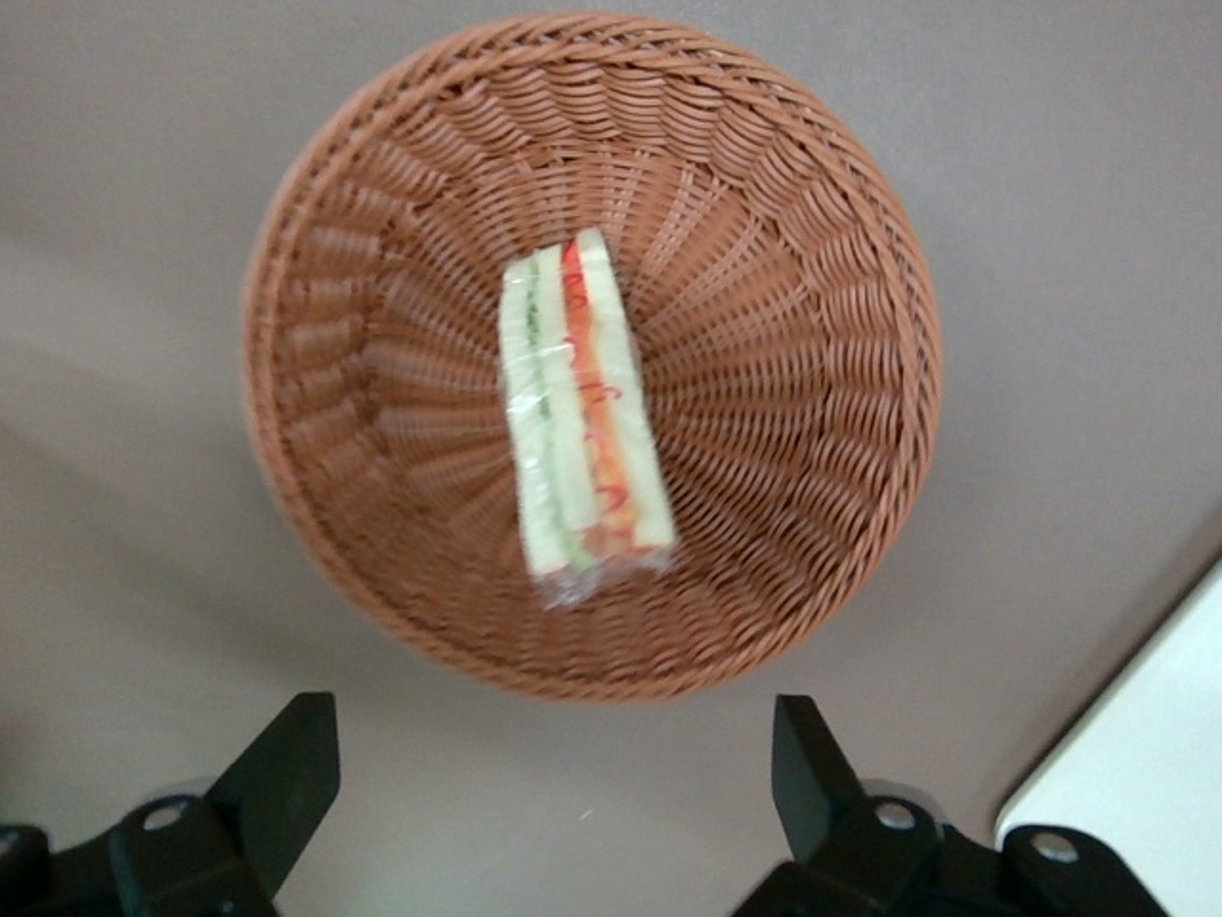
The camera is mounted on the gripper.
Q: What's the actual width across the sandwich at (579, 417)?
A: 5.1 cm.
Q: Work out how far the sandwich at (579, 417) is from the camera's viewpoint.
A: 27.0 cm.
